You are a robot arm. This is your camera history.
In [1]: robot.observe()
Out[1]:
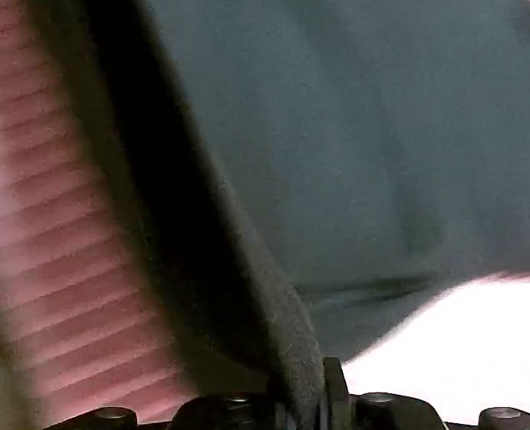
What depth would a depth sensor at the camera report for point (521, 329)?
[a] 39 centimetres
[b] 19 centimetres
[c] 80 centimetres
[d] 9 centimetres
[a] 39 centimetres
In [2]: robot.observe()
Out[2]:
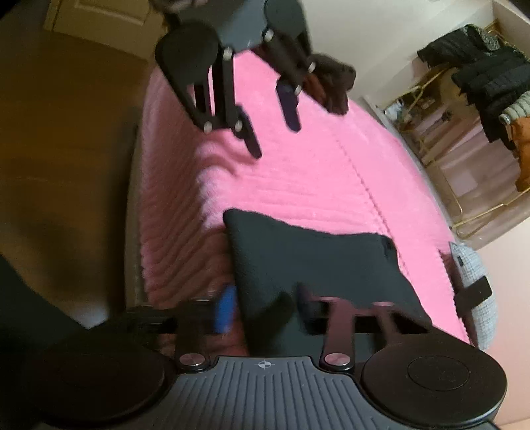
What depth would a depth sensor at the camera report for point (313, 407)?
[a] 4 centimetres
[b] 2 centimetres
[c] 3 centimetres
[a] 4 centimetres
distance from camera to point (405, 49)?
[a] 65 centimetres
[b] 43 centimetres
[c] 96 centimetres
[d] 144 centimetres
[d] 144 centimetres
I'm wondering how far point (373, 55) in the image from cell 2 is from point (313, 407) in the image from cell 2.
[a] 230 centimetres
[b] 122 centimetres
[a] 230 centimetres
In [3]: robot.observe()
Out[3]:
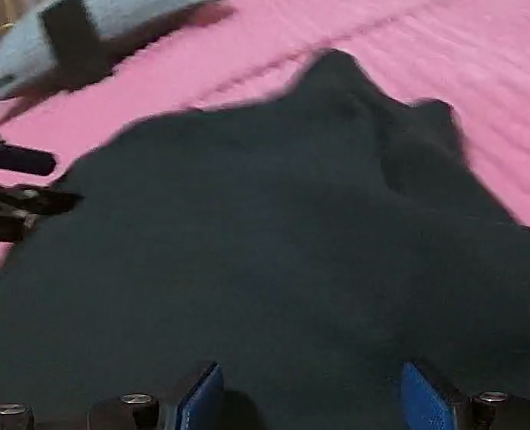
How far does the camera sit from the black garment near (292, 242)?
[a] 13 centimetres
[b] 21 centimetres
[b] 21 centimetres
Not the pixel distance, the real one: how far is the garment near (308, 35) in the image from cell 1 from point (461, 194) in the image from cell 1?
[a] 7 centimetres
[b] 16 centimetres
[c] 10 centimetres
[b] 16 centimetres
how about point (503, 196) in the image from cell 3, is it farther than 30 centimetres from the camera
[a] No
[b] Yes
[a] No
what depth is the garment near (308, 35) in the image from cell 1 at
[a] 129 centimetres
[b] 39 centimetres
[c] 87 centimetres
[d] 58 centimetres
[b] 39 centimetres
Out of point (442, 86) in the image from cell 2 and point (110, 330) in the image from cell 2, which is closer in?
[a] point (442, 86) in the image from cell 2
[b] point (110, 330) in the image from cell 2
[b] point (110, 330) in the image from cell 2
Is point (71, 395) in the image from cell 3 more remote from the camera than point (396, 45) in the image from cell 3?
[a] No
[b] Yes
[a] No
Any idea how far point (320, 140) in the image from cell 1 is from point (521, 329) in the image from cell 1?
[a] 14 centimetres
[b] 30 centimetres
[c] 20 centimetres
[c] 20 centimetres
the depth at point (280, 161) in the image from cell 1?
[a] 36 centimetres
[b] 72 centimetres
[a] 36 centimetres
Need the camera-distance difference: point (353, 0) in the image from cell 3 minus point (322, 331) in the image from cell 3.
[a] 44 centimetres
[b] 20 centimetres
[a] 44 centimetres
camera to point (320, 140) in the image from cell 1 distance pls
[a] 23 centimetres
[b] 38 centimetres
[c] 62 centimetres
[b] 38 centimetres
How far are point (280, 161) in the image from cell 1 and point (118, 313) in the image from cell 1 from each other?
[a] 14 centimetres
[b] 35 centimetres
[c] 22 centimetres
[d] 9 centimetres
[a] 14 centimetres
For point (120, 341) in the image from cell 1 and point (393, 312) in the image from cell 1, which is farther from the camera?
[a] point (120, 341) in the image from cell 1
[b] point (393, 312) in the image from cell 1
[b] point (393, 312) in the image from cell 1
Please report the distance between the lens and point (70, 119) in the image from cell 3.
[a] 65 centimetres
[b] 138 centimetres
[a] 65 centimetres
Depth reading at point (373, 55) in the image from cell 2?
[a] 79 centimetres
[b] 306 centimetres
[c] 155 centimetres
[c] 155 centimetres
